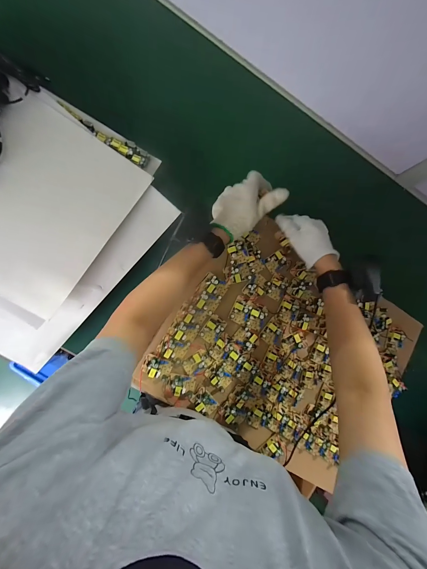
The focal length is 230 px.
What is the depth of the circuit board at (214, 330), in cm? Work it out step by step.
Endpoints: (220, 318), (204, 340)
True span ~ 5.2 cm
Apparent span = sqrt((220 - 204)**2 + (340 - 318)**2) = 27 px
Distance from the camera = focal length * true span / apparent span = 230 * 5.2 / 27 = 44.3 cm
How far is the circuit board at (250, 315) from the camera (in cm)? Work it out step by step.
Endpoints: (233, 305), (266, 322)
True span ~ 7.3 cm
Apparent span = sqrt((266 - 233)**2 + (322 - 305)**2) = 37 px
Distance from the camera = focal length * true span / apparent span = 230 * 7.3 / 37 = 45.4 cm
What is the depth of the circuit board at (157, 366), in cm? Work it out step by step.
Endpoints: (142, 365), (166, 374)
True span ~ 4.7 cm
Apparent span = sqrt((166 - 142)**2 + (374 - 365)**2) = 26 px
Distance from the camera = focal length * true span / apparent span = 230 * 4.7 / 26 = 41.6 cm
